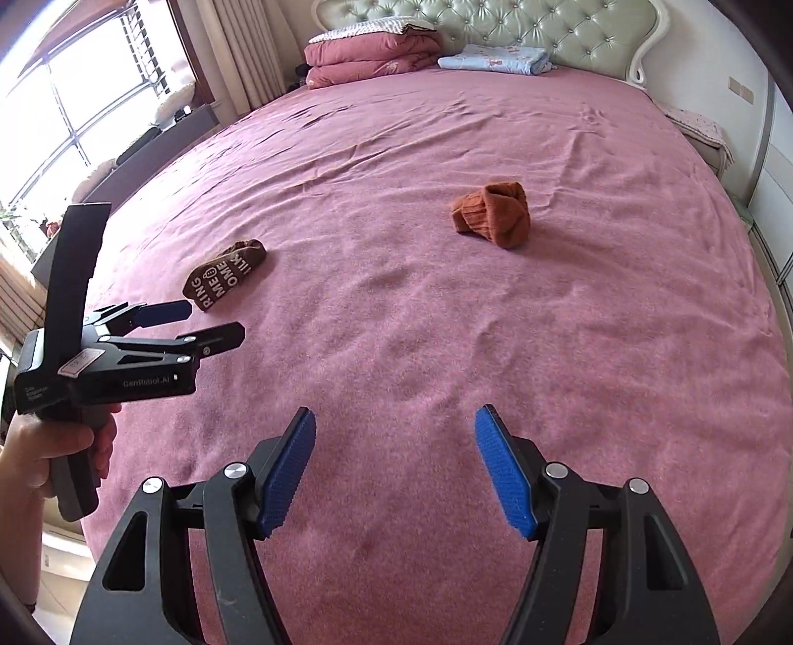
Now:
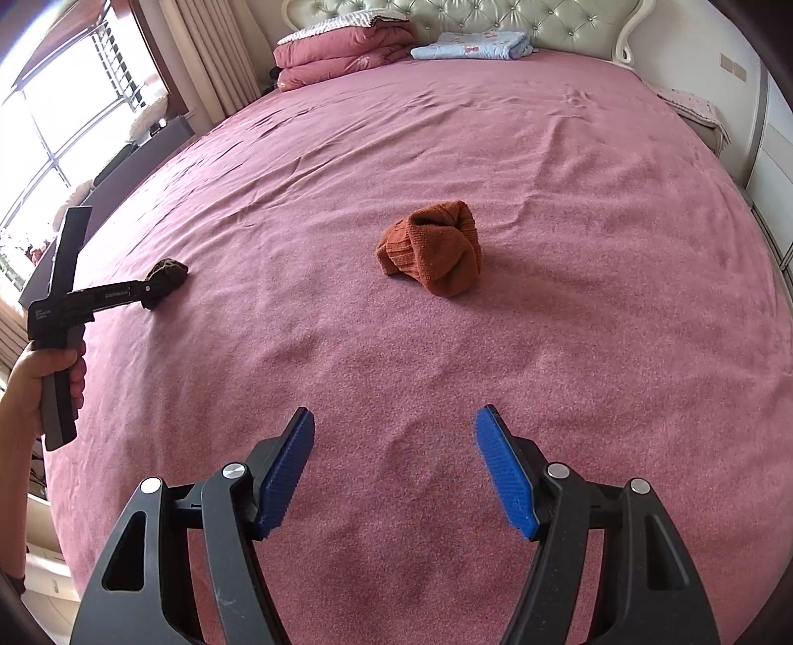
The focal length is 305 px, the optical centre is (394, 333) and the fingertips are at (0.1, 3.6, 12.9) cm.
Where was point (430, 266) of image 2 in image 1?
[499, 222]
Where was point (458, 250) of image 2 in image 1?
[516, 214]
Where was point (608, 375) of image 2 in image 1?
[619, 304]
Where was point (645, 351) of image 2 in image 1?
[645, 293]
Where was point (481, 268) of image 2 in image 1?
[529, 230]
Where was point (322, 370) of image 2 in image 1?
[415, 291]
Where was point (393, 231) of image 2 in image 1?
[467, 199]
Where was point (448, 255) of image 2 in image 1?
[511, 216]
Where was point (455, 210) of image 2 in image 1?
[514, 187]
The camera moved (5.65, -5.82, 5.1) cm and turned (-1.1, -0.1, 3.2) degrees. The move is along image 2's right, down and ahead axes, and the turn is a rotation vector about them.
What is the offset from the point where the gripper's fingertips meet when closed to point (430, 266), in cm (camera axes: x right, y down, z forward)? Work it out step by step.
Match in image 1: (499, 222)
Lens distortion: too large to triangulate
Depth by eye ~ 16.3 cm
Right of the camera = (x - centre x) * depth / focal length = (430 - 394) * 16.3 / 305 = 1.9 cm
Down from the camera = (y - centre y) * depth / focal length = (266 - 333) * 16.3 / 305 = -3.6 cm
From the fingertips = (right, down, depth) - fingertips = (1.9, -3.6, 16.3) - (0.1, 3.6, 12.9) = (1.8, -7.2, 3.4) cm
Between the fingers? no
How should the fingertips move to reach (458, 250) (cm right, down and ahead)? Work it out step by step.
Match in image 1: (516, 214)
Lens distortion: too large to triangulate
Depth by eye ~ 16.1 cm
Right of the camera ~ 3.5 cm
Down from the camera ~ -4.6 cm
From the fingertips = (right, down, depth) - fingertips = (3.5, -4.6, 16.1) - (0.1, 3.6, 12.9) = (3.4, -8.2, 3.2) cm
Between the fingers? no
